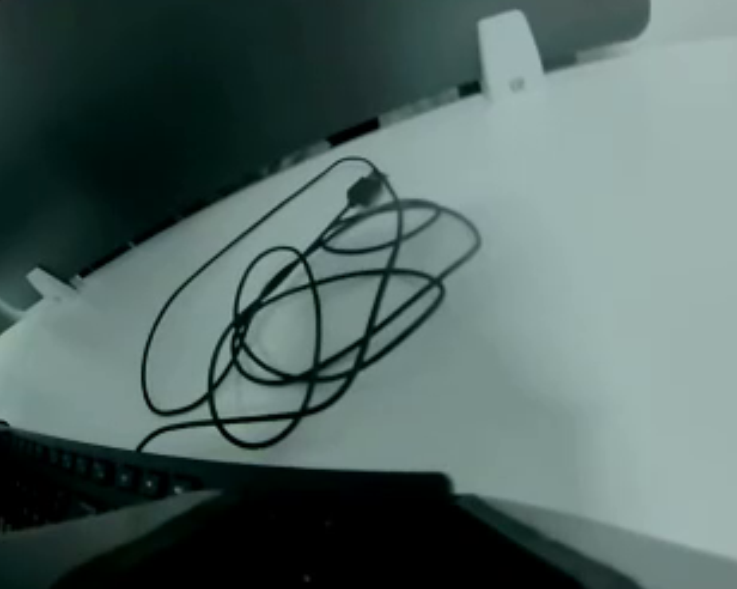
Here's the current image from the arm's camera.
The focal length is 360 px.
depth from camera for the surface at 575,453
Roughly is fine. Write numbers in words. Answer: one hundred four millimetres
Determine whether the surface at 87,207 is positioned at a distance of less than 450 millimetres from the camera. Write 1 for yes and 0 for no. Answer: 1
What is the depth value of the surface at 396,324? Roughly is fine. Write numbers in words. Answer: one hundred sixty millimetres
